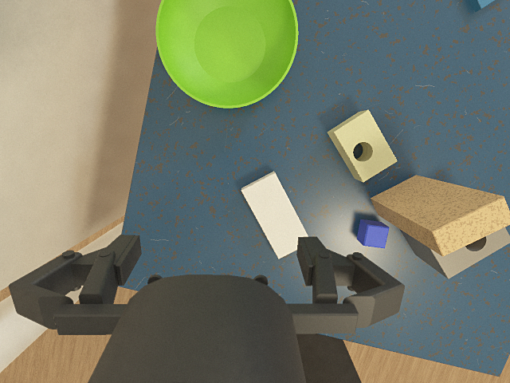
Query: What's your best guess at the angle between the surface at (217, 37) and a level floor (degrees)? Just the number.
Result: 0
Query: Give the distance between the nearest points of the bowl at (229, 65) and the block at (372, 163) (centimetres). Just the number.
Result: 8
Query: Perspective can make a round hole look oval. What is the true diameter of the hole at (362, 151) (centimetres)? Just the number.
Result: 2
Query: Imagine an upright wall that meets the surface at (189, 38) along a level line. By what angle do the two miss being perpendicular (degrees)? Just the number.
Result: 31
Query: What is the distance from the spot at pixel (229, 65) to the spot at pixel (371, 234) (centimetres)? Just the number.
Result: 27
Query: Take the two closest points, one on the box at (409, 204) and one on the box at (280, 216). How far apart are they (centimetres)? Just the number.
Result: 9
